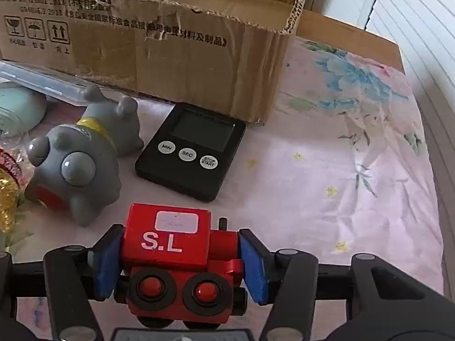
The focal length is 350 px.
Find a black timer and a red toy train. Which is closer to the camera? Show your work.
Black timer: pixel (190, 154), depth: about 21.6 cm
Red toy train: pixel (182, 269), depth: about 12.3 cm
Depths: 12.3 < 21.6
Closer: red toy train
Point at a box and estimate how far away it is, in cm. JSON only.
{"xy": [213, 50], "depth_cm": 21.2}
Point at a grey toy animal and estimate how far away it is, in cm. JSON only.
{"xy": [75, 160], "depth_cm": 16.8}
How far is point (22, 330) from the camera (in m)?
0.054
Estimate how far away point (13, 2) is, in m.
0.238
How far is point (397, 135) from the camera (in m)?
0.250
